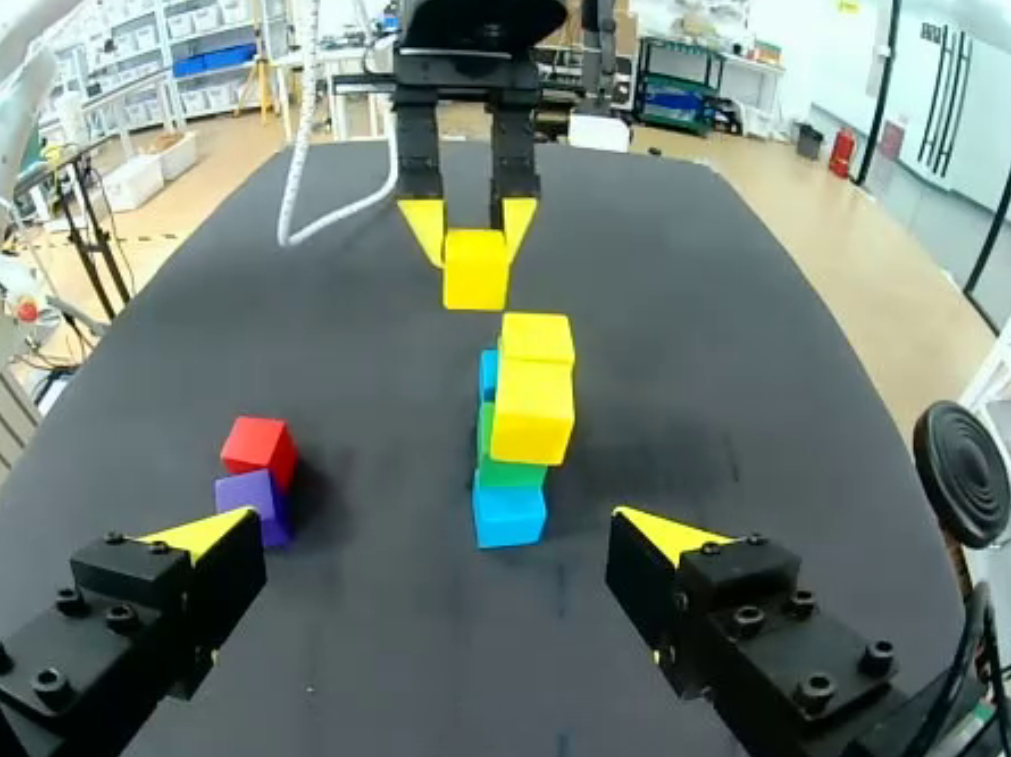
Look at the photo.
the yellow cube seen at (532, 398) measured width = 29 mm
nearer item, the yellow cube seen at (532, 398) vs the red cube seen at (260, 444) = The yellow cube
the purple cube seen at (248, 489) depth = 214 mm
